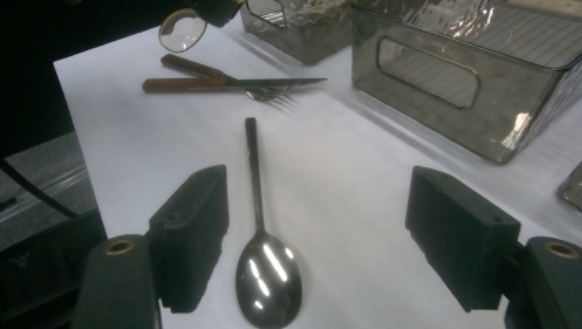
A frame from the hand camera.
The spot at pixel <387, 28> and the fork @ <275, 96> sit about twelve centimetres from each other.
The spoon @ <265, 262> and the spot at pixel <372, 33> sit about nineteen centimetres from each other.
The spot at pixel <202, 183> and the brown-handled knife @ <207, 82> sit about twenty-five centimetres from each other.
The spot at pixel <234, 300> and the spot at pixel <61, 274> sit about twenty-four centimetres from each other.
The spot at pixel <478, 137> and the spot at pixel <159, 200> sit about twenty-four centimetres from each other.
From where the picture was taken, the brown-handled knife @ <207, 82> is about thirty-one centimetres away.
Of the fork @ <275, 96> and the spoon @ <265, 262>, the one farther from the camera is the fork.
